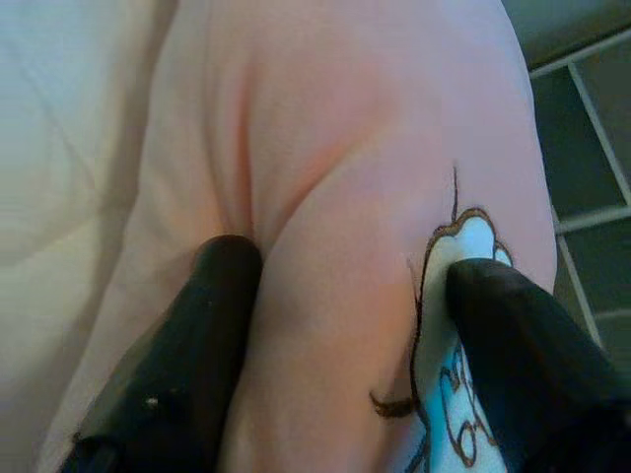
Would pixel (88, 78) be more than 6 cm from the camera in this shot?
Yes.
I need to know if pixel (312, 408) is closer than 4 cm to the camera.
No.
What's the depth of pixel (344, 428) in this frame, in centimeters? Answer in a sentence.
Relative to the camera, pixel (344, 428) sits at a depth of 6.9 cm.
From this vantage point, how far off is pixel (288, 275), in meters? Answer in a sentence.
Pixel (288, 275) sits 0.082 m from the camera.
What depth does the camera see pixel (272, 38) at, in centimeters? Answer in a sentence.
The camera is separated from pixel (272, 38) by 10.0 cm.
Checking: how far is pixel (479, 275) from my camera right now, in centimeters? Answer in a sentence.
The depth of pixel (479, 275) is 8.8 cm.
